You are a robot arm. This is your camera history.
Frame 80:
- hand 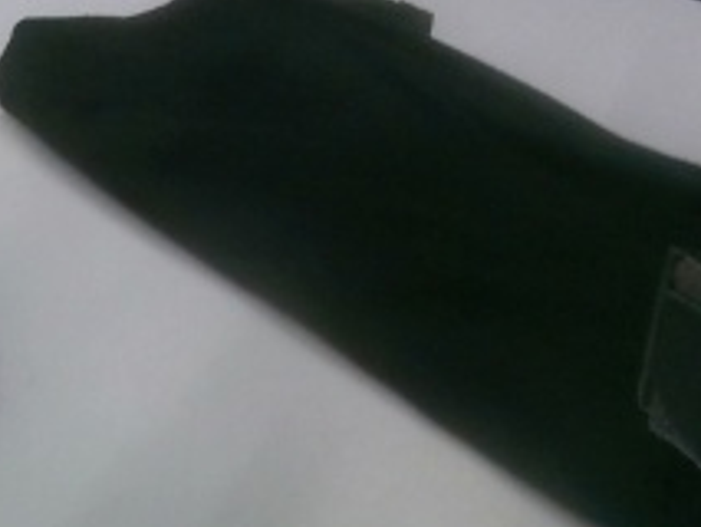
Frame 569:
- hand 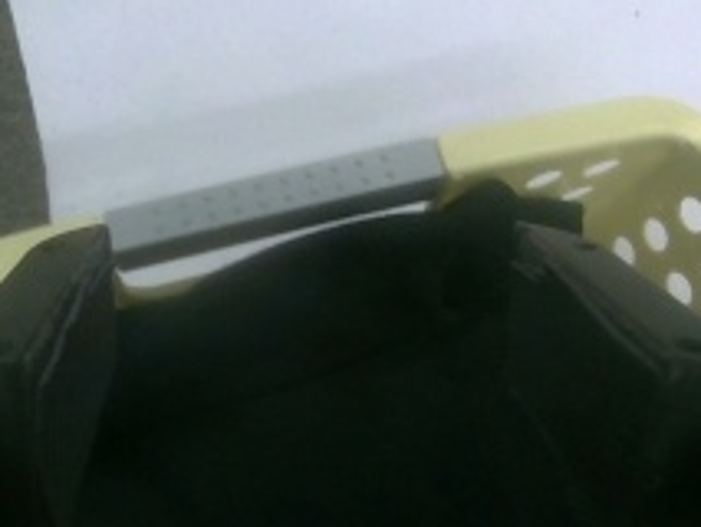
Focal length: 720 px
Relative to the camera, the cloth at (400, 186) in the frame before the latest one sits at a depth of 10.6 inches.
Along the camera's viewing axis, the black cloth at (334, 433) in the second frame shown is 8.8 inches out.
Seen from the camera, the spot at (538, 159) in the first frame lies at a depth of 11.6 inches.
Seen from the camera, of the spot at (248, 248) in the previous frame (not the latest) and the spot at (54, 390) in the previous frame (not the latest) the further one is the spot at (248, 248) in the previous frame (not the latest).
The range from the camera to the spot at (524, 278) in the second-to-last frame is 9.9 inches.
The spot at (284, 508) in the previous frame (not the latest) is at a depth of 7.3 inches.
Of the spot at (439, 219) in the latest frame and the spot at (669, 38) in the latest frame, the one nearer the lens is the spot at (439, 219) in the latest frame.
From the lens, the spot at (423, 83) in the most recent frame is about 10.5 inches away.
